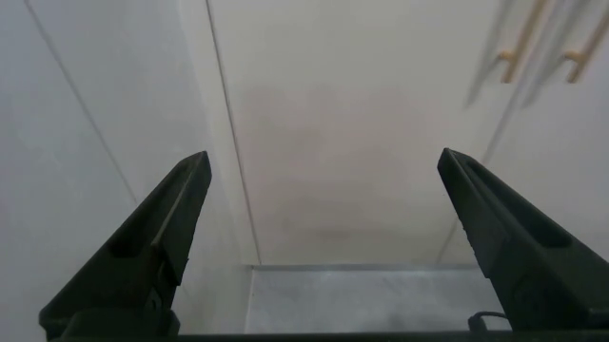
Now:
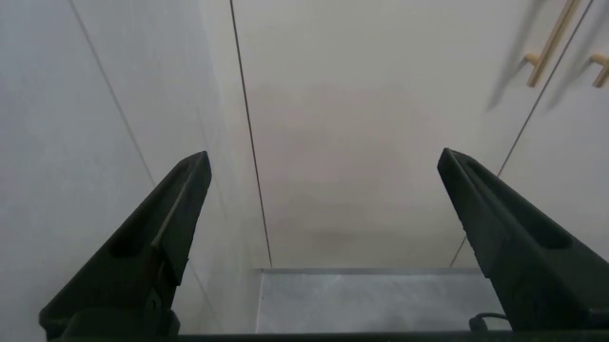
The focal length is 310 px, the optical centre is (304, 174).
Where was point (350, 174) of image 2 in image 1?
[335, 171]
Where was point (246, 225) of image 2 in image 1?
[236, 223]
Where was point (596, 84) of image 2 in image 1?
[570, 80]
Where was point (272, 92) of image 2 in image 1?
[254, 91]
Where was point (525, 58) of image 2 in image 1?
[500, 55]
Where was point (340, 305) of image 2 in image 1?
[331, 302]
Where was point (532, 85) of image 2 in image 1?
[507, 81]
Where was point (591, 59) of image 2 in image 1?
[564, 56]
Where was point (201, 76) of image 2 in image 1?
[182, 76]
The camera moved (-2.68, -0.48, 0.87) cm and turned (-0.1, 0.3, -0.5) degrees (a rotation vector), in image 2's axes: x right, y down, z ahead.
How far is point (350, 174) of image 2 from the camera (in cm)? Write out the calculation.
Match in image 1: (335, 171)
Lens distortion: small
Corrected for the turn = (335, 171) rotated by (0.1, -0.3, 0.5) degrees = (333, 171)
Disparity in x = 333 - 350 = -17 px
Pixels from centre = 333 - 304 = 29 px
Depth = (focal length · move right - pixels from centre · move ahead) / disparity = (310 · (-2.68) - 29 · 0.87) / (-17) = (-830.8 - 25.23) / (-17) = -856.03 / (-17) = 50.4 cm
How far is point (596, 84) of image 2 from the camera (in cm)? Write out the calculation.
Match in image 1: (570, 80)
Lens distortion: small
Corrected for the turn = (570, 80) rotated by (0.1, -0.3, 0.5) degrees = (568, 82)
Disparity in x = 568 - 596 = -28 px
Pixels from centre = 568 - 304 = 264 px
Depth = (focal length · move right - pixels from centre · move ahead) / disparity = (310 · (-2.68) - 264 · 0.87) / (-28) = (-830.8 - 229.68) / (-28) = -1060.48 / (-28) = 37.9 cm
